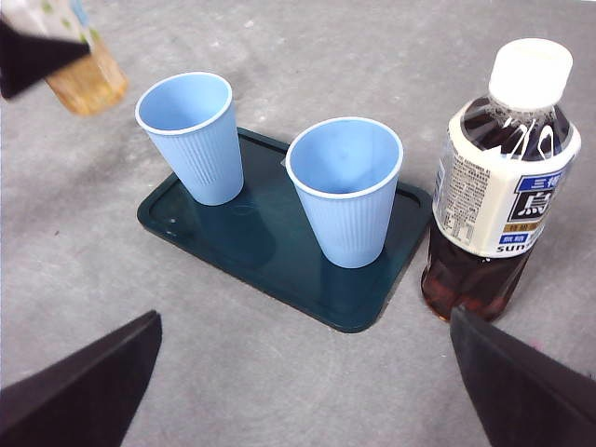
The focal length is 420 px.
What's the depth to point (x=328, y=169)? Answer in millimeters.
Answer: Roughly 346 millimetres.
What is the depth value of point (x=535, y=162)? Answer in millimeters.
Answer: Point (x=535, y=162) sits about 191 millimetres away.
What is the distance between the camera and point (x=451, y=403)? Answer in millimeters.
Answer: Maybe 289 millimetres.
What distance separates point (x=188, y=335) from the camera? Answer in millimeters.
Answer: 343 millimetres.
